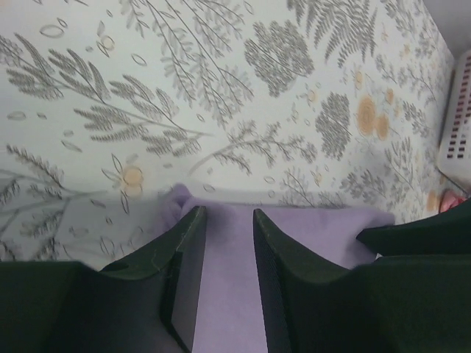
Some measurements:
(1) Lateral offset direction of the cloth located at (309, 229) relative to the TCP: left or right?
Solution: right
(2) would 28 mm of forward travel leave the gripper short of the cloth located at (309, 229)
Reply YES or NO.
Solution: YES.
